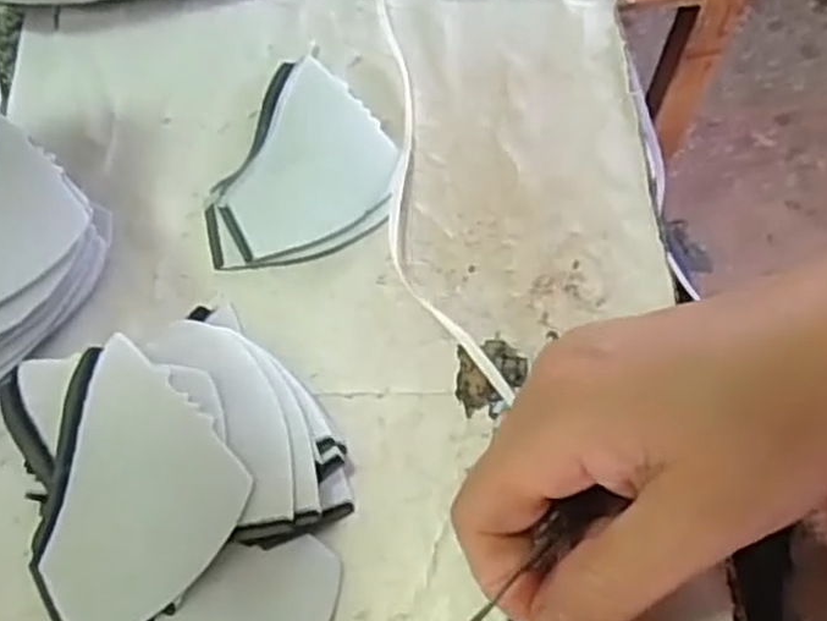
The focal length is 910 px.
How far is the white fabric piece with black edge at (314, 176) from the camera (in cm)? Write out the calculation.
Edges: (306, 54), (306, 261)
Physical size ≈ 8.0 cm
Size in pixels = 261 - 54 = 207 px
Depth = focal length * physical size / size in pixels = 910 * 8.0 / 207 = 35.2 cm
